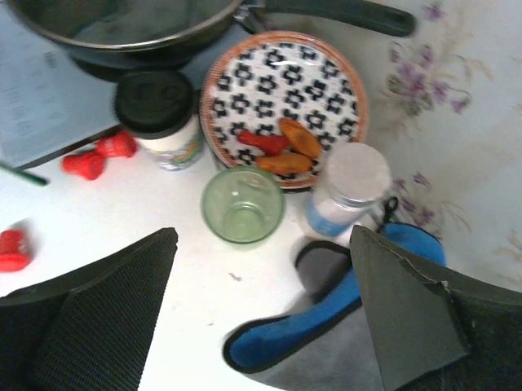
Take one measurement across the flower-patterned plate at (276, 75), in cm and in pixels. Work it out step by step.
Real size ~ 20.1 cm
Edge pixels: (221, 161), (341, 55)
Apparent size = sqrt((341 - 221)**2 + (161 - 55)**2) = 160 px
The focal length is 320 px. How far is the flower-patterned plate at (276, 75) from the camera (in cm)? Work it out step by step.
Distance from the camera = focal length * real size / apparent size = 320 * 20.1 / 160 = 40.2 cm
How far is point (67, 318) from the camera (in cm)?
7.0
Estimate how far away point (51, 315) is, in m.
0.07
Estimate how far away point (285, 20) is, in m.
0.46
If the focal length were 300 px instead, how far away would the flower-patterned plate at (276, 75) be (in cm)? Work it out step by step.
Distance from the camera = focal length * real size / apparent size = 300 * 20.1 / 160 = 37.7 cm
